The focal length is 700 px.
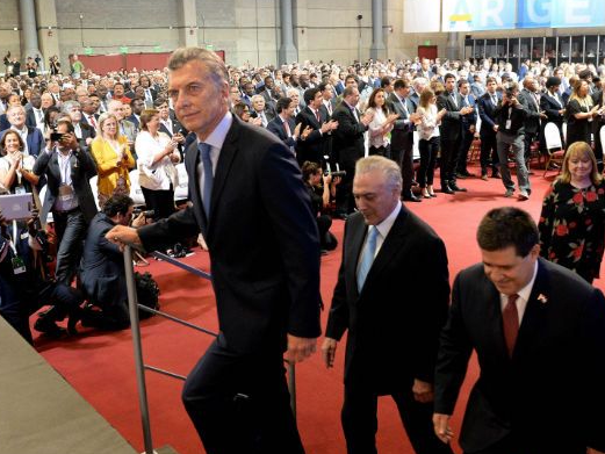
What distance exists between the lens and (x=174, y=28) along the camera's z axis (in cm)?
3135

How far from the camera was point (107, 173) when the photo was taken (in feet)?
23.1

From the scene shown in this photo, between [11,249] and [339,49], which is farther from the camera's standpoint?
[339,49]

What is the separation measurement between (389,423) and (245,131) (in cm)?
238

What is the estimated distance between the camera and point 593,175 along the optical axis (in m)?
4.51

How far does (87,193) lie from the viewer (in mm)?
6420

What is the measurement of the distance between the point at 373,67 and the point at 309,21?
39.9ft

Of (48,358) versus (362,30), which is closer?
(48,358)

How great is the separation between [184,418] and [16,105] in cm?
593

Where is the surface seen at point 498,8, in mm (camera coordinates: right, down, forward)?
(7027, -7829, 25441)

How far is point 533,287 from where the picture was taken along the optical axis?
7.62 ft

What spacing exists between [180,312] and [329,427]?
2432mm

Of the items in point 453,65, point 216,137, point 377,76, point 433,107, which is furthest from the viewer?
point 453,65

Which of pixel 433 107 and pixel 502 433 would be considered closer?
pixel 502 433

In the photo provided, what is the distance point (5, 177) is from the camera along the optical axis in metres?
6.13

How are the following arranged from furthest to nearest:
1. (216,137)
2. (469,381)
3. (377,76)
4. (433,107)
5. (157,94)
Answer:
(377,76), (157,94), (433,107), (469,381), (216,137)

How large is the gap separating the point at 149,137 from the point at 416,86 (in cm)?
696

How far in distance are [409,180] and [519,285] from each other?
7981 mm

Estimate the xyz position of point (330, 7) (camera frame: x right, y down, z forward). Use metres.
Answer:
(1.40, -11.13, 35.62)

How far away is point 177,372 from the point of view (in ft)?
15.9

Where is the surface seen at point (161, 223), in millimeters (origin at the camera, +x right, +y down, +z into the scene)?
(-570, -14, 2808)

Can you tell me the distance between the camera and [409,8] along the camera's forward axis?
3156 centimetres

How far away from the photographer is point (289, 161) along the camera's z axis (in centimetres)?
232
